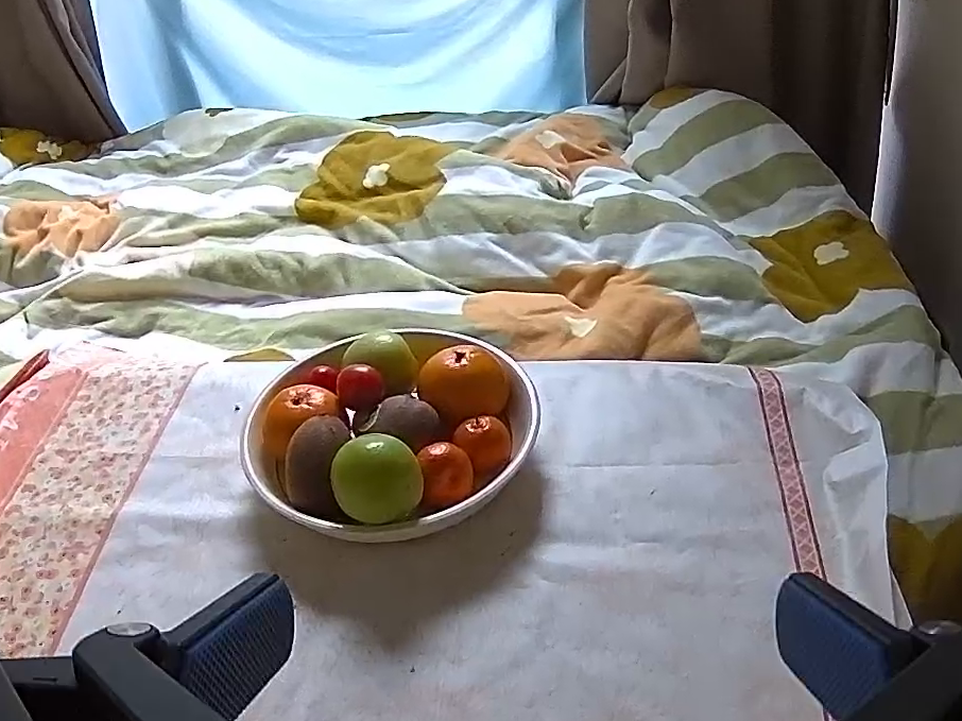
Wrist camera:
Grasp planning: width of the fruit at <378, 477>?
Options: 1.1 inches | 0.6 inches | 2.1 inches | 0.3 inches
2.1 inches
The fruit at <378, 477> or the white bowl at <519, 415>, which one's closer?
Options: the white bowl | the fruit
the fruit
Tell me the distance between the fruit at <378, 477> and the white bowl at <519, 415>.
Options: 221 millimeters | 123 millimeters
123 millimeters
